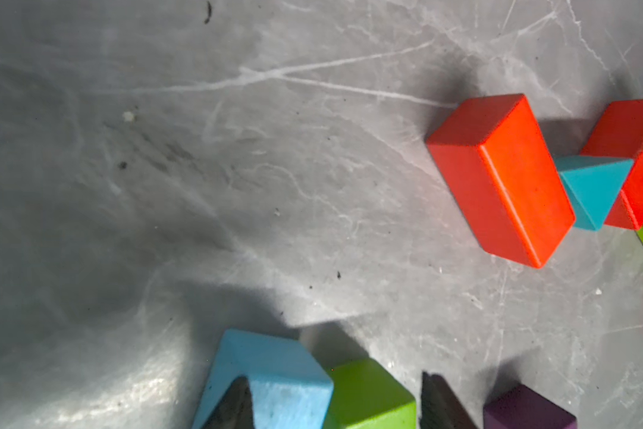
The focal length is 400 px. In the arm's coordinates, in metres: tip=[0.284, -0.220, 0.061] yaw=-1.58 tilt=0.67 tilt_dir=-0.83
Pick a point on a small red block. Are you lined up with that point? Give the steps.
Small red block: at (492, 158)
Going straight down, the gripper lands at: (298, 341)
Gap right in the image ~ 0.068 m
Gap up in the image ~ 0.052 m
Image right, in the arm's axes = (cos(yaw), sin(yaw)) = (cos(-1.58), sin(-1.58)) = (-0.009, -1.000)
Image up, in the arm's axes = (-sin(yaw), cos(yaw)) = (1.000, -0.009)
Move = gap right * image right + gap up * image up = 0.068 * (-0.009, -1.000) + 0.052 * (1.000, -0.009) = (0.051, -0.068) m
New position = tip + move = (0.284, -0.220) + (0.051, -0.068) = (0.335, -0.288) m
Distance to move = sqrt(0.051**2 + (-0.068)**2) = 0.085 m
Lined up (within 0.02 m)? 0.085 >= 0.02, so no
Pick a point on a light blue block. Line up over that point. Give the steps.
Light blue block: at (592, 178)
Going straight down, the gripper lands at: (298, 341)
Gap right in the image ~ 0.128 m
Gap up in the image ~ 0.043 m
Image right, in the arm's axes = (cos(yaw), sin(yaw)) = (cos(-1.58), sin(-1.58)) = (-0.009, -1.000)
Image up, in the arm's axes = (-sin(yaw), cos(yaw)) = (1.000, -0.009)
Move = gap right * image right + gap up * image up = 0.128 * (-0.009, -1.000) + 0.043 * (1.000, -0.009) = (0.042, -0.128) m
New position = tip + move = (0.284, -0.220) + (0.042, -0.128) = (0.326, -0.348) m
Distance to move = sqrt(0.042**2 + (-0.128)**2) = 0.135 m
Lined up before the move (within 0.02 m)? 0.135 >= 0.02, so no
